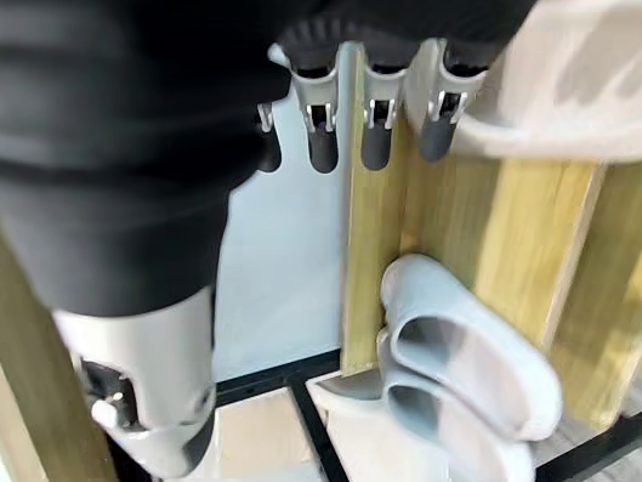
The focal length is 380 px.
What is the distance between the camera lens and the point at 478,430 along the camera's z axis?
14.87 inches

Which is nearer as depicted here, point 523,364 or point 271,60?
point 271,60

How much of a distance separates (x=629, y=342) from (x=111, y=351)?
0.541m

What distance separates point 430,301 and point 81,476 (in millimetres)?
326

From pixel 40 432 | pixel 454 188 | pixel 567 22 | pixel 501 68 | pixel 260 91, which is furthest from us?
pixel 454 188

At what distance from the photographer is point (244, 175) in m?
0.060

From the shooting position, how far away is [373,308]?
558 millimetres

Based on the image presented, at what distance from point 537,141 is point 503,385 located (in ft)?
0.707

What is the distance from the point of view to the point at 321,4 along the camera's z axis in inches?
2.40

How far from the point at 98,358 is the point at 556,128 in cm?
31.0

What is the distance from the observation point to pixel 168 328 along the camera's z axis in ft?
0.202

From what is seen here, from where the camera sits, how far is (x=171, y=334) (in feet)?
0.206

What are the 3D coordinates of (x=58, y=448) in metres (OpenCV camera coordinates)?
(-0.141, 0.112, 0.197)

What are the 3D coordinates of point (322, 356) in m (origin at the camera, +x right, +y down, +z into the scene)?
(0.001, 0.175, 0.575)

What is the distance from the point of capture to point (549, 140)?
281 mm

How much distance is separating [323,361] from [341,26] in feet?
1.790

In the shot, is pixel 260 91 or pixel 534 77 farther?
pixel 534 77

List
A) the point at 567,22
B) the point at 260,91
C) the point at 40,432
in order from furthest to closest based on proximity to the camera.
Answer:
the point at 567,22
the point at 40,432
the point at 260,91

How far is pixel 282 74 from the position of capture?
0.210 feet

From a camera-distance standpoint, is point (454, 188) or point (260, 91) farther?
point (454, 188)

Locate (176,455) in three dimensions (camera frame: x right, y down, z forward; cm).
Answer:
(-3.1, 4.7, 8.1)

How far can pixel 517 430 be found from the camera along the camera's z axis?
353mm
